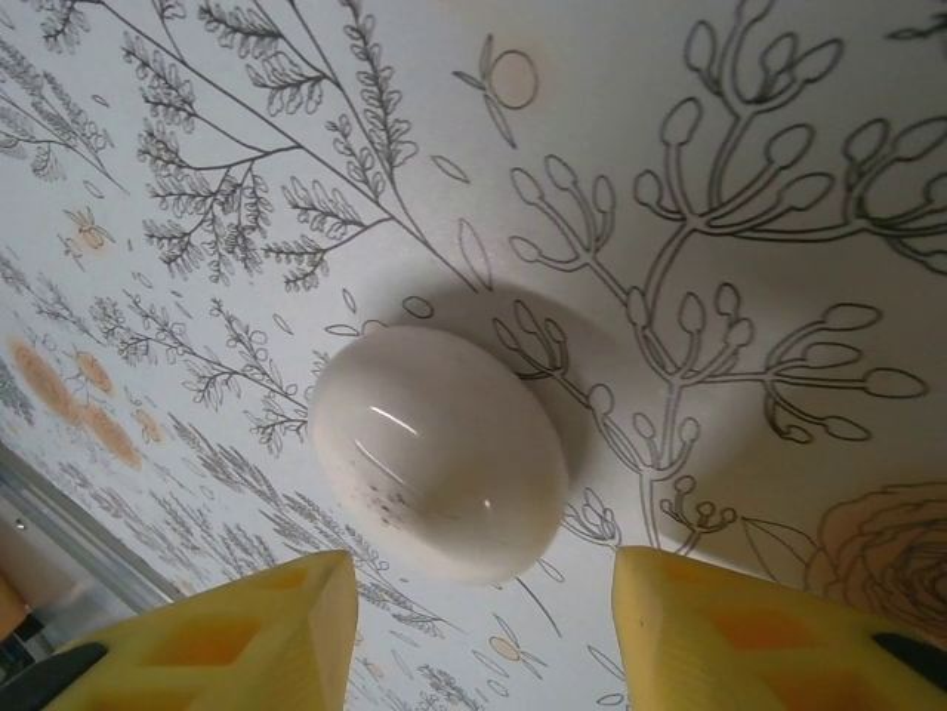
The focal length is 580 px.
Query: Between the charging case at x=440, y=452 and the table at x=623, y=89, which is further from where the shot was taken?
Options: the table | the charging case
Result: the charging case
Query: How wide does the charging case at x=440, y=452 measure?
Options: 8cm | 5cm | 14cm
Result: 5cm
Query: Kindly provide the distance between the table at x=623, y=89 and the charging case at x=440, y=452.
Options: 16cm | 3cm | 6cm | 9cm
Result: 6cm
